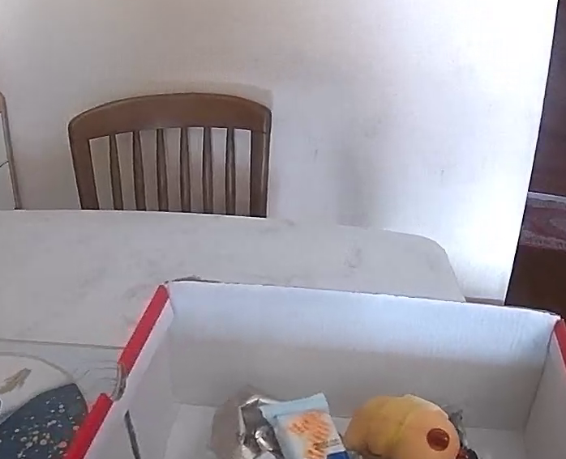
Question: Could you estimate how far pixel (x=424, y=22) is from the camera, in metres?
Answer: 1.242m or so.

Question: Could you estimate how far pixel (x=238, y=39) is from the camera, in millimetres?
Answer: 1309mm or so.

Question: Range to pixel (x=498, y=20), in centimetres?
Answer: Roughly 121.4cm from the viewpoint.

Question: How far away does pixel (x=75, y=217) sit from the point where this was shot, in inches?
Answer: It's 31.2in away.

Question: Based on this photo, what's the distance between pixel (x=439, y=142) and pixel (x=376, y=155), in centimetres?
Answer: About 14.9cm, straight-line.

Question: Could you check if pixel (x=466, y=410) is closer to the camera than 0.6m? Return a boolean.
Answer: true

